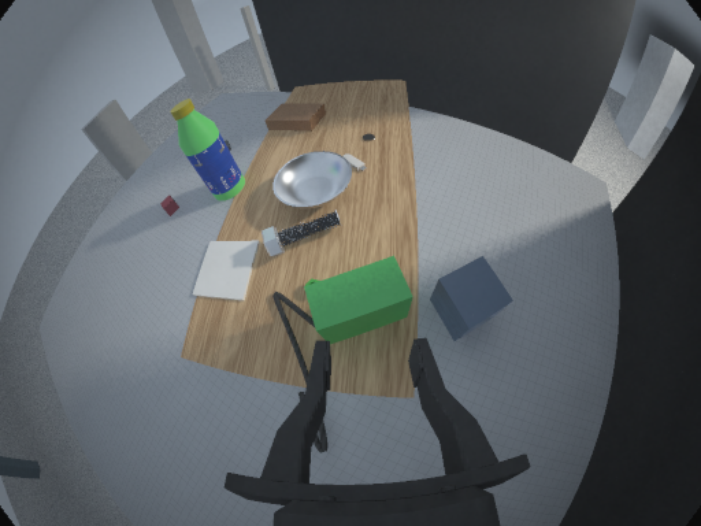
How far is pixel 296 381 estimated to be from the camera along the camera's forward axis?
23.5 centimetres

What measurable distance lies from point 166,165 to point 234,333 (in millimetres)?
451

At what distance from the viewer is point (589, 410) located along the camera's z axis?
0.17 metres

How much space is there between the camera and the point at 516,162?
1.119 feet

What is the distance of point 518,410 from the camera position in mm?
193

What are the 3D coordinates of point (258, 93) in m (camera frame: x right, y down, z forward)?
(-0.236, -0.432, 0.553)

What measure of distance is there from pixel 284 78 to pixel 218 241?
0.77 metres

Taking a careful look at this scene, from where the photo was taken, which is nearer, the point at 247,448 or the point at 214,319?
the point at 247,448

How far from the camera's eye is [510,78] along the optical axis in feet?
1.46

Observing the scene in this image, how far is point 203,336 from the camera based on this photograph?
26.6cm

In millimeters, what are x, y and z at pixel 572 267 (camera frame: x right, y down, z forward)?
(279, 6, 250)

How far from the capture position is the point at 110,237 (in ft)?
1.26

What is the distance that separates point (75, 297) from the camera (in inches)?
12.83

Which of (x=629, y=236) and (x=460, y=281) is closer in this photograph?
(x=460, y=281)

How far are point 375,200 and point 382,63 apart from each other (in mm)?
537

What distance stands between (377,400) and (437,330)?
0.290 ft

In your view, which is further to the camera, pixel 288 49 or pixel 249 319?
pixel 288 49
